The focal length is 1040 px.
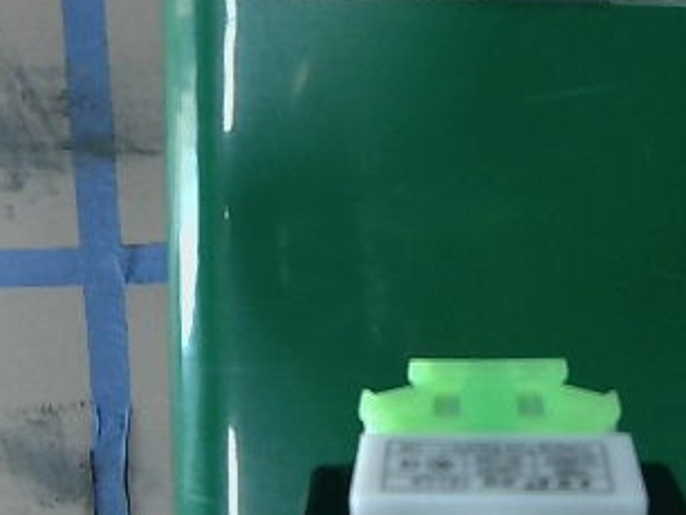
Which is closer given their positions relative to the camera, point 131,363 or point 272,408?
point 272,408

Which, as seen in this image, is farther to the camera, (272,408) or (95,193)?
(95,193)

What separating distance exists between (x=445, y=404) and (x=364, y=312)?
48 millimetres

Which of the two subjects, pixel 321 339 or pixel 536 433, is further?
pixel 321 339

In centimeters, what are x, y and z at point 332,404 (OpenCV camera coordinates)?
(-0.2, 2.8, 20.4)

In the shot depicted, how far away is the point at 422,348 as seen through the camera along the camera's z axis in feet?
0.657

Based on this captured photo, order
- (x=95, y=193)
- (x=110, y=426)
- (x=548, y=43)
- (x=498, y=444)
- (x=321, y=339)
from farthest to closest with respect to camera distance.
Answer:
1. (x=110, y=426)
2. (x=95, y=193)
3. (x=321, y=339)
4. (x=548, y=43)
5. (x=498, y=444)

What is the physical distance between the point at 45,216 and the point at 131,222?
2.1 cm

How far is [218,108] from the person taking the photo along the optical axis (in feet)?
0.606

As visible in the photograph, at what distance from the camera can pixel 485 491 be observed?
0.131 meters

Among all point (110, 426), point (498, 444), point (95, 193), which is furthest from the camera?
point (110, 426)

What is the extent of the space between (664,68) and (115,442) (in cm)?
17.8

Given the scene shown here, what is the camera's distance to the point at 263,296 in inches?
7.75

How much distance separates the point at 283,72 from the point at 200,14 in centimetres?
1.7

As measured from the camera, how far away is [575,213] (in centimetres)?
19.1

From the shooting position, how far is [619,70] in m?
0.181

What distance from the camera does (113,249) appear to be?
0.882ft

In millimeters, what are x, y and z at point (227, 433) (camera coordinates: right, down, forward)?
(-22, 34, 206)

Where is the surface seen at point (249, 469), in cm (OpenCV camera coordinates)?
(-1.8, 4.1, 20.9)

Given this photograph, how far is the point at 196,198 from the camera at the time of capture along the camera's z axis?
0.192 m

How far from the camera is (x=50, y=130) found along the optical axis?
25.9 centimetres

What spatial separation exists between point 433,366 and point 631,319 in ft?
0.182
